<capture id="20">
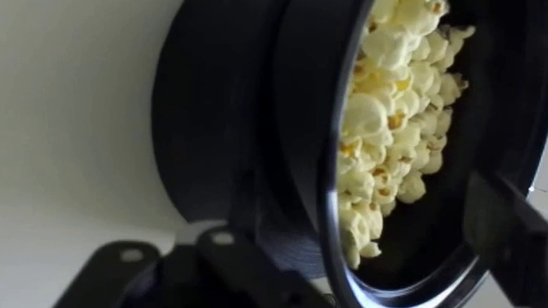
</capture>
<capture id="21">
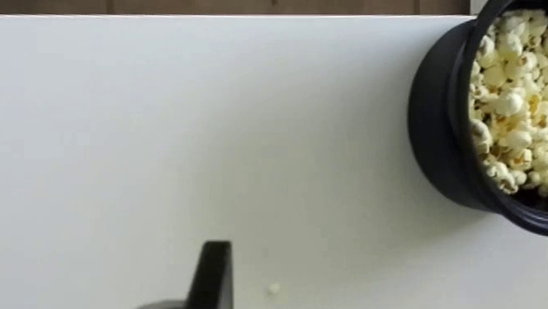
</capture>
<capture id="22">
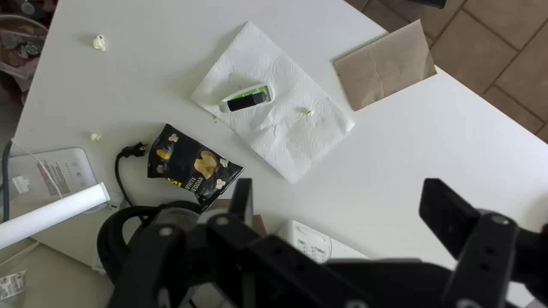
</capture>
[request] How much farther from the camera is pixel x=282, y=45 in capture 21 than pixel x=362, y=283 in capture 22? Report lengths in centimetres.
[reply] 35.0 centimeters
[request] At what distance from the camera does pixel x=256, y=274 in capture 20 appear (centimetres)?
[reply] 10.3 centimeters
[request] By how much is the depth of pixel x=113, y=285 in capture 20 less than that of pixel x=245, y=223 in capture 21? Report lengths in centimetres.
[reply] 33.2 centimeters
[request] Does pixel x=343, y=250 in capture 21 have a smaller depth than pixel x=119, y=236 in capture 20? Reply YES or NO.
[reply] NO
